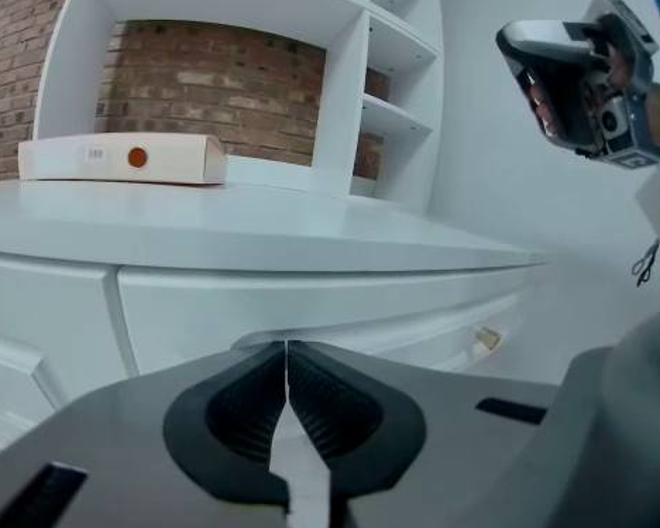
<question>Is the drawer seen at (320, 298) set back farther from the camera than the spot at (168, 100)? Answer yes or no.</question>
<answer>No</answer>
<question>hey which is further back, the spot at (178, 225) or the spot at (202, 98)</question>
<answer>The spot at (202, 98)</answer>
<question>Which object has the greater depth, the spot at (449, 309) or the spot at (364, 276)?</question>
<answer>The spot at (449, 309)</answer>
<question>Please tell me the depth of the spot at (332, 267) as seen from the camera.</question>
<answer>Approximately 10.4 centimetres</answer>
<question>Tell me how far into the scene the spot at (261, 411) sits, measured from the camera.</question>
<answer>Approximately 8.4 centimetres</answer>
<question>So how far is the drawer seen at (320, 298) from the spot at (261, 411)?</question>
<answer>Approximately 6.0 centimetres</answer>
